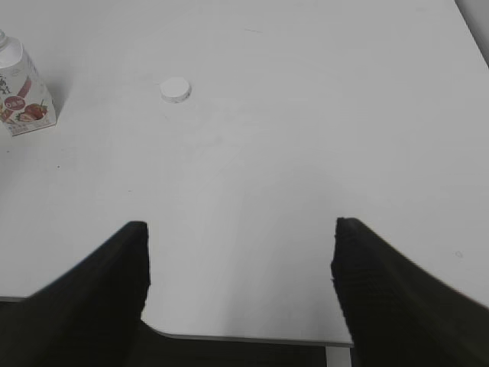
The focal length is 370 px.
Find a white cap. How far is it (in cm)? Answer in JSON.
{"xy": [176, 89], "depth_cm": 49.4}
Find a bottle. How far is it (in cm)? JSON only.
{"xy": [27, 111], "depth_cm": 42.1}
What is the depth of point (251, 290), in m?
0.350
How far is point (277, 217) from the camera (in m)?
0.392
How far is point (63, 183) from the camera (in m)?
0.416
